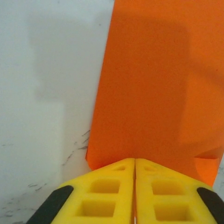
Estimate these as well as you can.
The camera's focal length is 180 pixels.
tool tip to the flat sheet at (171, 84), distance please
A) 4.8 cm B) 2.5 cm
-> A) 4.8 cm
